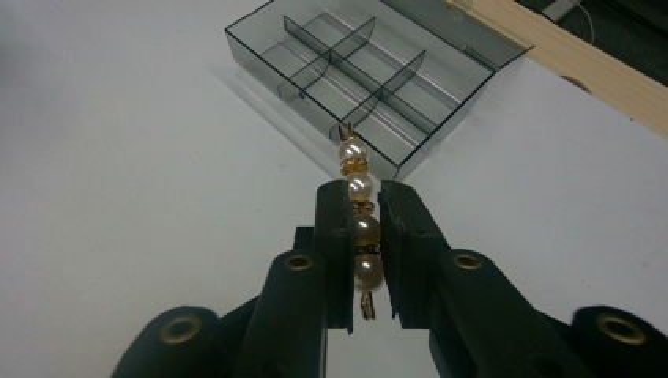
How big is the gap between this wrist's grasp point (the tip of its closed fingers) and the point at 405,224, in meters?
0.033

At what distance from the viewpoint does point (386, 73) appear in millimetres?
311

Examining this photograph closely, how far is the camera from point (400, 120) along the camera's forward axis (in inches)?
11.26

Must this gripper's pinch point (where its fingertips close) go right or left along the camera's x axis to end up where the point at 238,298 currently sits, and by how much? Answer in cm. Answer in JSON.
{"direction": "left", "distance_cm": 7.1}

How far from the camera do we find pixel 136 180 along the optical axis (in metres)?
0.262

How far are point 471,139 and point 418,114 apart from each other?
2.13 inches

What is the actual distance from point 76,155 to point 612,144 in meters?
0.441

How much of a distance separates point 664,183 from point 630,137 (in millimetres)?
44

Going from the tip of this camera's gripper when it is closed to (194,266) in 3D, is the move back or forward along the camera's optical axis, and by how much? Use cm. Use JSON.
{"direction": "forward", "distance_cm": 12.2}

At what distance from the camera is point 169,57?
321 mm

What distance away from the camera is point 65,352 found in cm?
20.9

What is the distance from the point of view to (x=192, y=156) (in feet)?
0.895

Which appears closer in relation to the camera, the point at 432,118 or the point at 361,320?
the point at 361,320

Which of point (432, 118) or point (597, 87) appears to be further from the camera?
point (597, 87)

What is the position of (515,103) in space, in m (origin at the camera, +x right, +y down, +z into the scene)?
(0.163, -0.076, 0.304)

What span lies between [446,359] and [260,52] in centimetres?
31.1

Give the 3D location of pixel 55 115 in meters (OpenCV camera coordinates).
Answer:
(-0.235, -0.062, 0.288)

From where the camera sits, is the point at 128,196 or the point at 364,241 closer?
the point at 364,241

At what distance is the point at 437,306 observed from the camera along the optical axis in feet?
0.236

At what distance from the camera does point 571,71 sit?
347 mm

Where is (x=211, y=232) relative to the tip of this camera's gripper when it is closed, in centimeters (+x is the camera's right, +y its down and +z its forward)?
(-9.6, 2.5, 13.3)

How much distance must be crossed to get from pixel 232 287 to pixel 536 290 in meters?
0.207

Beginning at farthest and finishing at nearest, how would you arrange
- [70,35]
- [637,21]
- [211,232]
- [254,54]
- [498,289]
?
[637,21], [70,35], [254,54], [211,232], [498,289]

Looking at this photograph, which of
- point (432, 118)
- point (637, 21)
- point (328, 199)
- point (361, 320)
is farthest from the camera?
point (637, 21)

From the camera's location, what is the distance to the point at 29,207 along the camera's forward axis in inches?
9.86

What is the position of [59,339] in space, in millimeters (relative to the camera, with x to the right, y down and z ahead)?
(-171, 94, 212)

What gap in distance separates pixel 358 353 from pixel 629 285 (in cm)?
19.5
